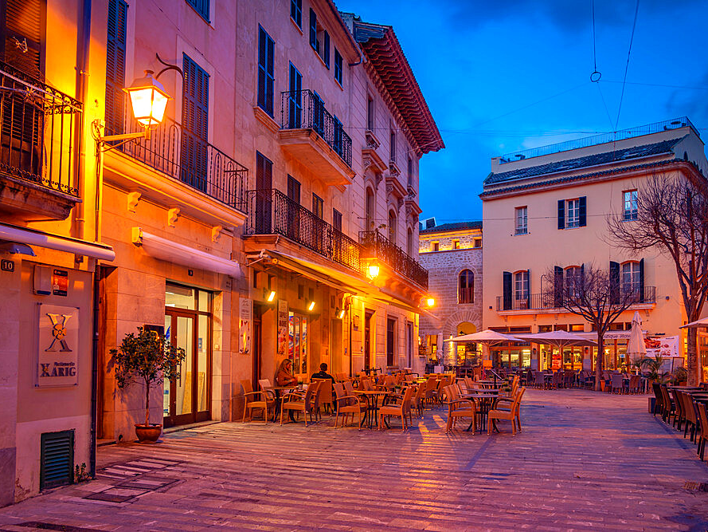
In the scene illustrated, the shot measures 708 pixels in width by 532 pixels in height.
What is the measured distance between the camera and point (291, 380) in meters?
15.2

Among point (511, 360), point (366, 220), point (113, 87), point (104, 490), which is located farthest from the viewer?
point (511, 360)

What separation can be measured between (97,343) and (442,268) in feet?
123

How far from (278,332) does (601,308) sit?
1797cm

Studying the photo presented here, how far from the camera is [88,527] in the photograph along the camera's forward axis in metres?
5.66

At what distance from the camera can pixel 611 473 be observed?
8.38m

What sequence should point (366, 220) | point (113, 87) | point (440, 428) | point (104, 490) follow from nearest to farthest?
point (104, 490) < point (113, 87) < point (440, 428) < point (366, 220)

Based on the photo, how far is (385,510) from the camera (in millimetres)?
6305

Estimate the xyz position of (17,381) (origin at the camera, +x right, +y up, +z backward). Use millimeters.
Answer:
(-3234, -1109, -6502)

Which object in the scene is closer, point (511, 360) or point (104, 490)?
point (104, 490)

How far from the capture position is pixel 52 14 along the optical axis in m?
7.20

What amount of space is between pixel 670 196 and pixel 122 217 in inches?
613

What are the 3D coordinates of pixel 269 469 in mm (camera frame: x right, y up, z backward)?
(-1044, -2512, -8335)

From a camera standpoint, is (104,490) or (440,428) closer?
(104,490)

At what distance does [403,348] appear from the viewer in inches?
1146

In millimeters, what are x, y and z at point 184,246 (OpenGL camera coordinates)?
(-2837, 333, -11290)

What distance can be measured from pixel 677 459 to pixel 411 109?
20812 mm

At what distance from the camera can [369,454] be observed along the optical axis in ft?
31.6

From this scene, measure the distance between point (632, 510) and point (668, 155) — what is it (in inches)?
1242

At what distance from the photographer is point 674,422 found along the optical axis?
568 inches

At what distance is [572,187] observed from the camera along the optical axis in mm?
37524

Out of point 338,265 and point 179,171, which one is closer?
point 179,171

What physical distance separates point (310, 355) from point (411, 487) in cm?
1152
